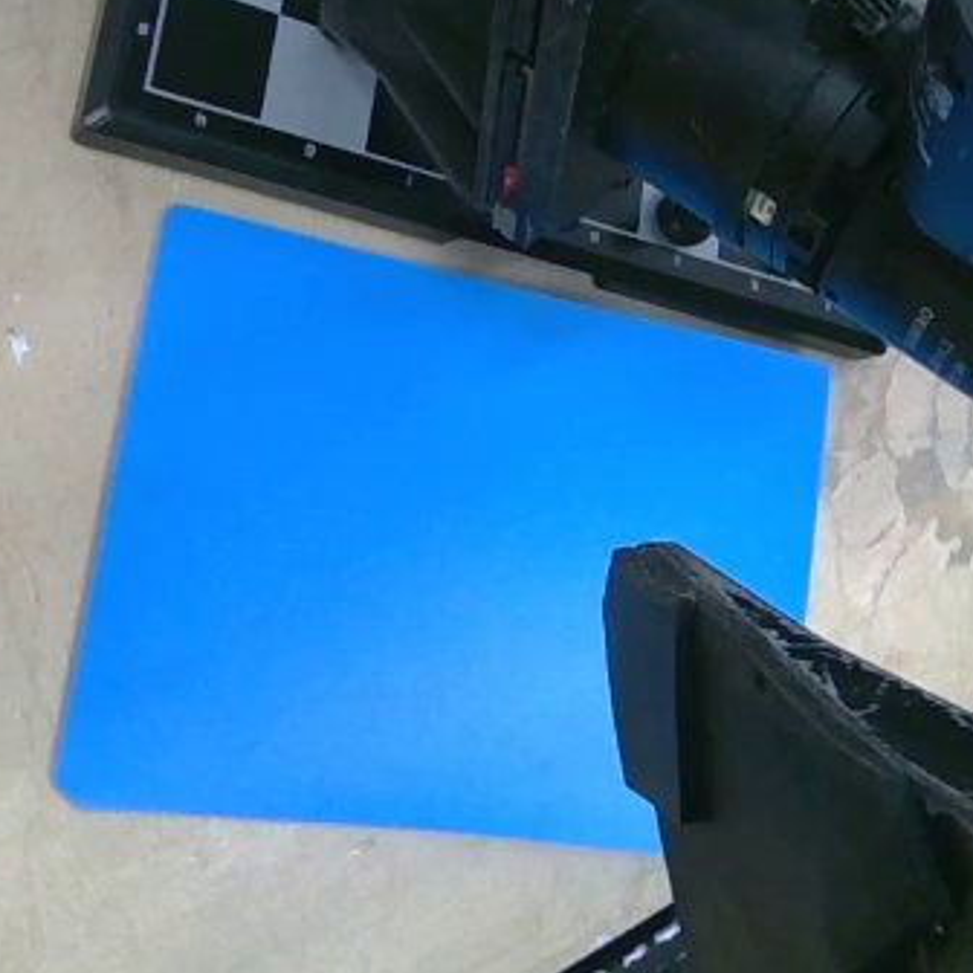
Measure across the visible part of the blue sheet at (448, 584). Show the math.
Actual size ≈ 16.0 cm
Opposite edges: (399, 828), (509, 286)
Size in the image = √((509 − 399)² + (828 − 286)²) = 553 px
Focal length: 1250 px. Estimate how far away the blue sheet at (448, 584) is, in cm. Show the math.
Depth = focal length × actual size / size in the image = 1250 × 16.0 / 553 = 36.2 cm
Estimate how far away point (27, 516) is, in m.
0.320
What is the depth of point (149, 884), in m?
0.324
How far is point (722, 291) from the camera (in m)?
0.398
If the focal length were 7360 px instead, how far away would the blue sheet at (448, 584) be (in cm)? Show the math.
Depth = focal length × actual size / size in the image = 7360 × 16.0 / 553 = 212.9 cm
